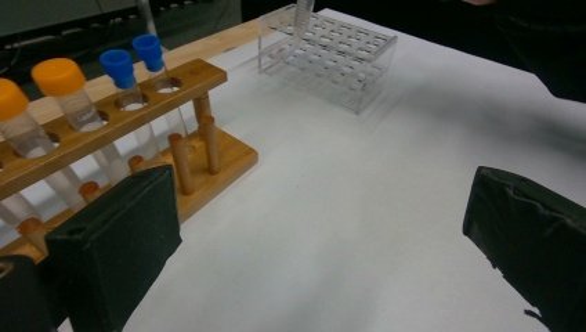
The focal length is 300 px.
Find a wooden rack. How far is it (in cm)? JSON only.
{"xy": [198, 76], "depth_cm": 23.8}
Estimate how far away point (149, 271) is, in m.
0.074
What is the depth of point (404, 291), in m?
0.217
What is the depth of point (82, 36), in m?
1.752
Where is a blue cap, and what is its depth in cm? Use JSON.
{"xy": [145, 43], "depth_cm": 20.0}
